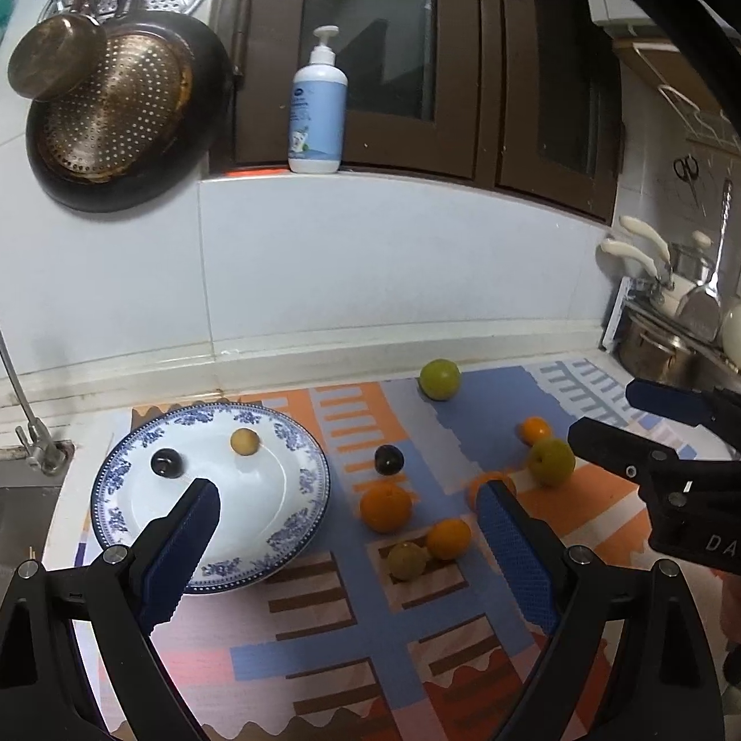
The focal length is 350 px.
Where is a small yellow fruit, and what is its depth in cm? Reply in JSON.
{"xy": [552, 461], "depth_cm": 27.9}
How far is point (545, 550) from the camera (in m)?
0.070
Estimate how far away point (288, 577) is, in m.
0.222
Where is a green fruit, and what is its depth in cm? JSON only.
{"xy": [438, 379], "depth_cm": 39.3}
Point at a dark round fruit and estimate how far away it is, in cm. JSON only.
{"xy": [387, 456], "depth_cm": 30.4}
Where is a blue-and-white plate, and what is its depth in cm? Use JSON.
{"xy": [273, 492], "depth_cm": 28.4}
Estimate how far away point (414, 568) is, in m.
0.217
